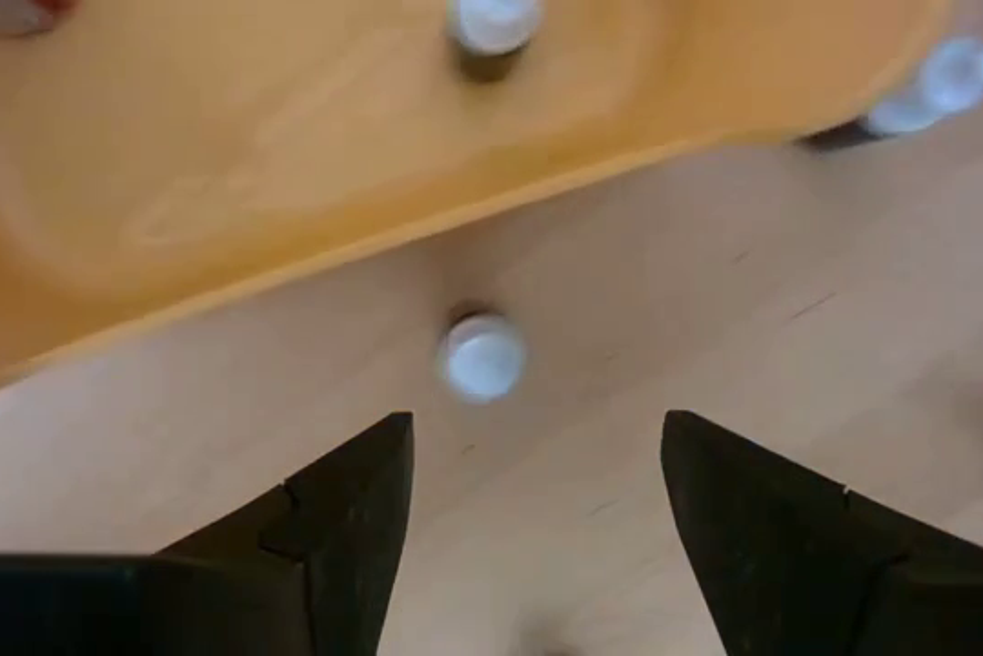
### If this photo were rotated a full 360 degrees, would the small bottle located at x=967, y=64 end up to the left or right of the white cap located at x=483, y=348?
right

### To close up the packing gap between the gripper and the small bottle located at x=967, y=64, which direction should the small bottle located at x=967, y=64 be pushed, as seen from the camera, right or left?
left

